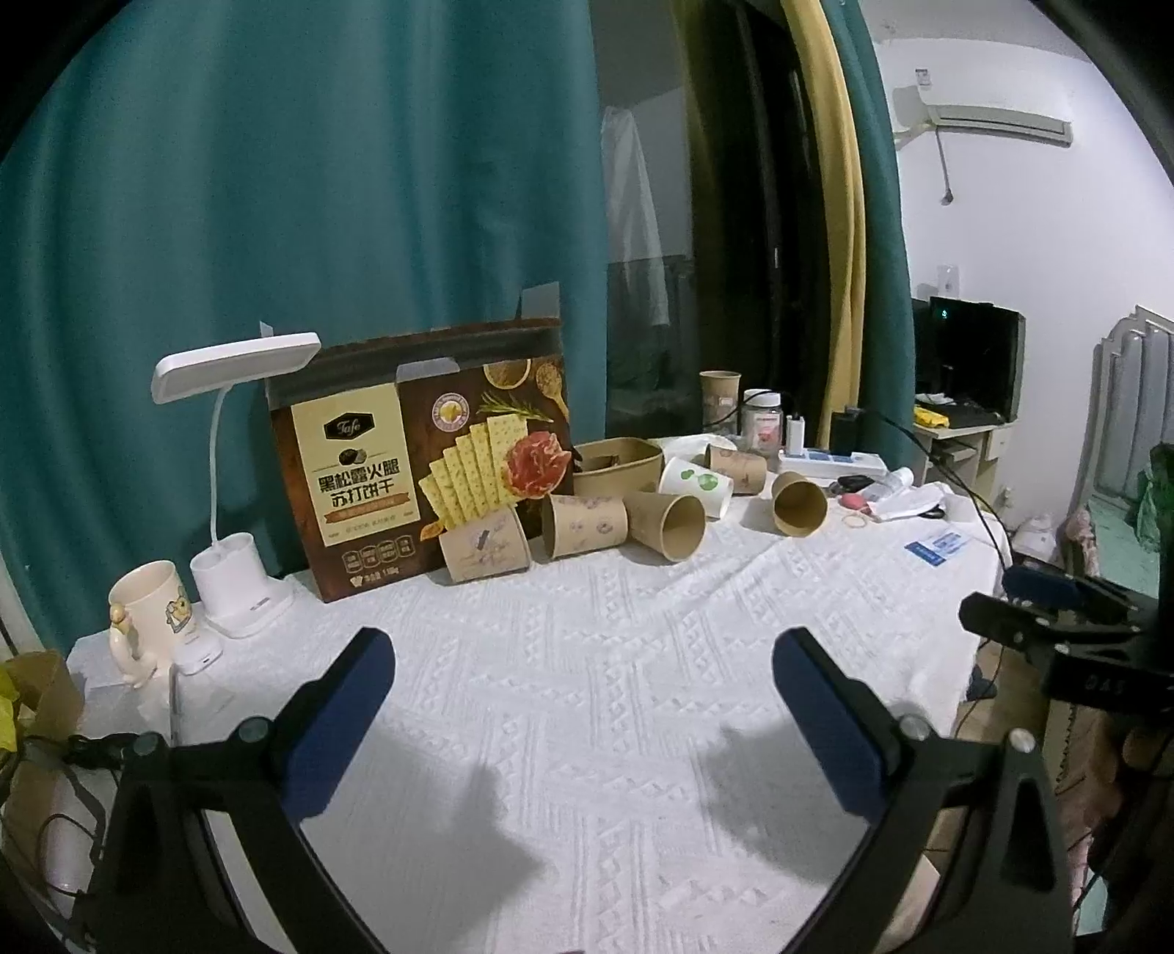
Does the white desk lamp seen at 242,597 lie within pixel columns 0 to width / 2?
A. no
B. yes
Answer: B.
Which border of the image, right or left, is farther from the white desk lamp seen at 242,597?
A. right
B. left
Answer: A.
